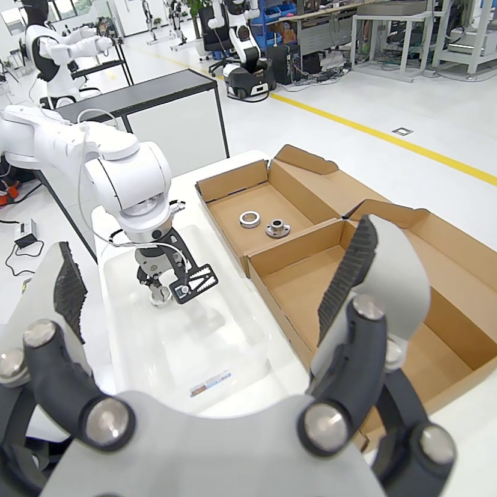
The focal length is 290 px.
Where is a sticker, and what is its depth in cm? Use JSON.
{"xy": [225, 375], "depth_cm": 44.2}
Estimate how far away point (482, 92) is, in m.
2.67
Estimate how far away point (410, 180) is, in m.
1.93
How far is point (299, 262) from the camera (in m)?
0.59
